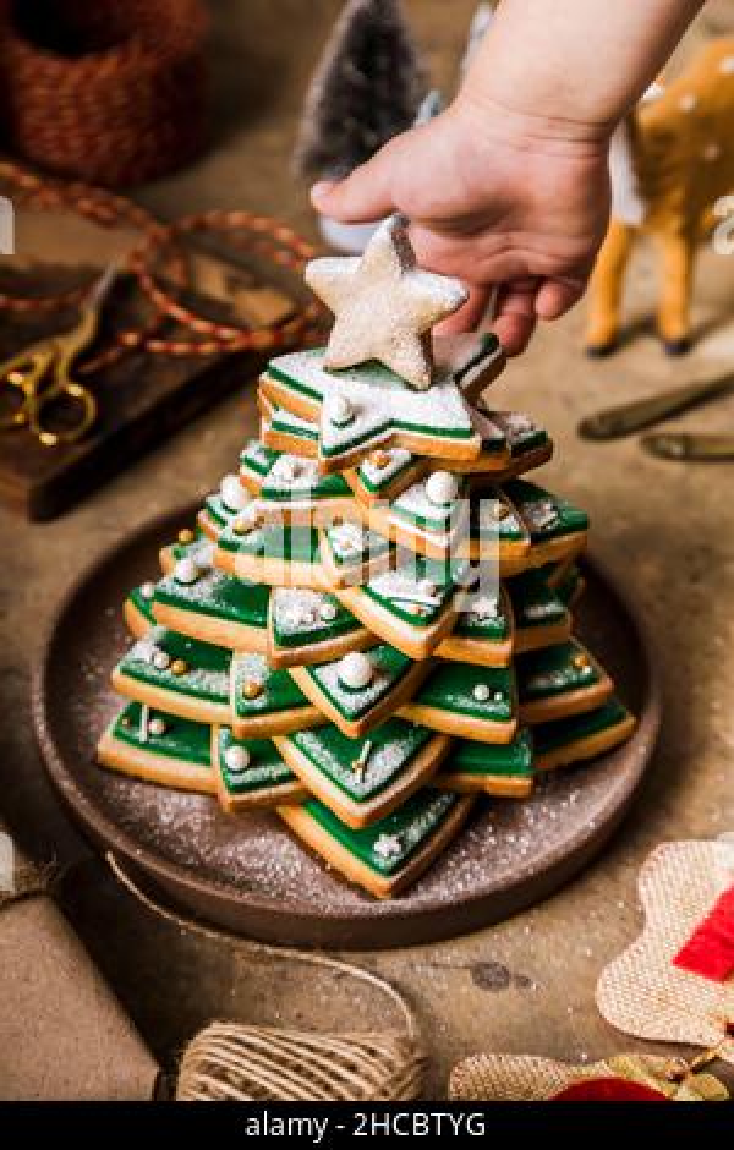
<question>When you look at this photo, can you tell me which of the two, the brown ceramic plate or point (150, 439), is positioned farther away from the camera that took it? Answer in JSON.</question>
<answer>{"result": "point (150, 439)"}</answer>
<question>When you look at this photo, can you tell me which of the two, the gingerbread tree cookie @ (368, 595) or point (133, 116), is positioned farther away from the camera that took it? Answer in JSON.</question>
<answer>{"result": "point (133, 116)"}</answer>
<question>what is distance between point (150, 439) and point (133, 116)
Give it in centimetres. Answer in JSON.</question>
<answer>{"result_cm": 21.0}</answer>
